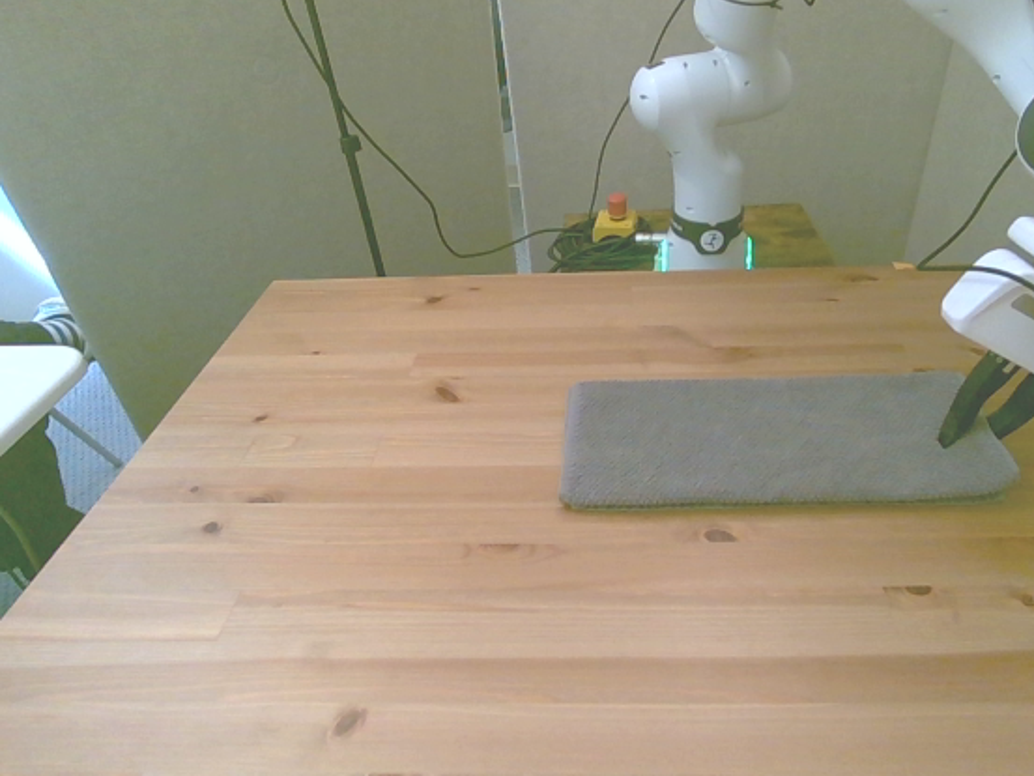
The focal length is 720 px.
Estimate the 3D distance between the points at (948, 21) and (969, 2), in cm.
2.4
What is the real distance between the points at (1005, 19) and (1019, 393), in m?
0.349
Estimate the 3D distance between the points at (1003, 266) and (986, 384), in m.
0.110
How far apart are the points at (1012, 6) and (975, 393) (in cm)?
36.1
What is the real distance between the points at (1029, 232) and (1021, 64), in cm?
21.6
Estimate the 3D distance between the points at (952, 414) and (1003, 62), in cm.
34.2
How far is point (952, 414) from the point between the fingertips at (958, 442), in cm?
3.2
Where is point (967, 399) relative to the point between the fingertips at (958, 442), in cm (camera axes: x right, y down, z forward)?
-0.5, -4.2, -2.7
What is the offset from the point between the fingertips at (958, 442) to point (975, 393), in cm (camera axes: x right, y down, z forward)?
-0.2, -4.8, -3.4
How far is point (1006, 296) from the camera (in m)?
0.574
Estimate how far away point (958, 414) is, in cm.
64.3
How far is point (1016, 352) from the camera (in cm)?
59.9
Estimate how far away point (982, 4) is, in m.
0.665
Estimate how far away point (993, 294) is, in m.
0.570
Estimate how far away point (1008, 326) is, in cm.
58.7
